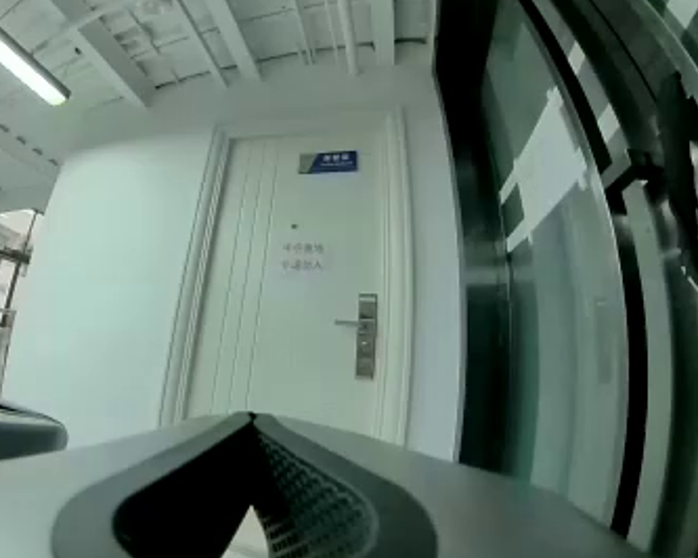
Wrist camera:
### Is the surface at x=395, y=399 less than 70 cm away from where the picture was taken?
No.

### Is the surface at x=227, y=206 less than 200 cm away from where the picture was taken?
Yes.

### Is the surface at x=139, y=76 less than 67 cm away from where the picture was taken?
No.

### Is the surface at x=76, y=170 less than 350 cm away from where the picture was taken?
Yes.

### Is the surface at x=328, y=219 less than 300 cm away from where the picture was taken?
Yes.

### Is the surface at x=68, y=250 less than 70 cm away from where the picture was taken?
No.

